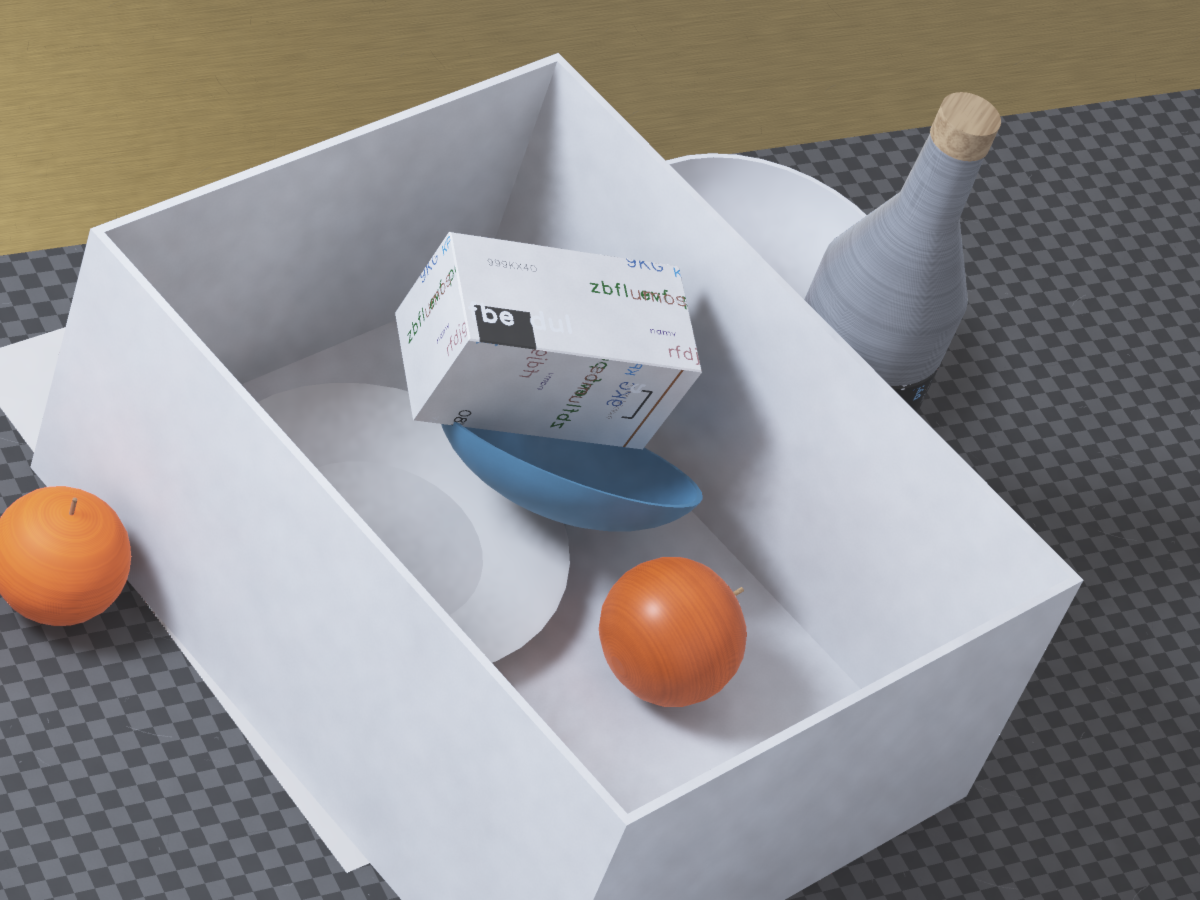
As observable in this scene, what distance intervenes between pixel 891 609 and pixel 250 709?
32.9 centimetres

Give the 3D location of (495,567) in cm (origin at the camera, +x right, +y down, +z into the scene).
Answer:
(-5.3, 6.0, 206.2)

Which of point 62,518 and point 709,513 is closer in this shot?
point 62,518

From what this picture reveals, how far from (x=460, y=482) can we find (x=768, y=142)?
1.644 m

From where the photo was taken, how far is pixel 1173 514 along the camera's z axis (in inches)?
88.15

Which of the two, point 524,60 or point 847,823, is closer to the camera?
point 847,823

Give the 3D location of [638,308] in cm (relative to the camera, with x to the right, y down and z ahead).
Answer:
(1.9, -7.0, 201.8)

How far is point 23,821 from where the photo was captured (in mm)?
1887

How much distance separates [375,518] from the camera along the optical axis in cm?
206.6

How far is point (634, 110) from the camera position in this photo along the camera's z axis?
3.675m

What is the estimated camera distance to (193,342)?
1.885 metres

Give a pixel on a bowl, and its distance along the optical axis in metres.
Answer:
[585, 464], 2.111 metres

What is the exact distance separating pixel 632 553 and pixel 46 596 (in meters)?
0.329

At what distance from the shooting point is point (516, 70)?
2078 millimetres

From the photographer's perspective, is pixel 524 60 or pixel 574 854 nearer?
pixel 574 854

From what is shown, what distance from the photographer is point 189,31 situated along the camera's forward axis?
358.5 centimetres

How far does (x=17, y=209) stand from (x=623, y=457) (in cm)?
137.4

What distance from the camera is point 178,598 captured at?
197.2cm
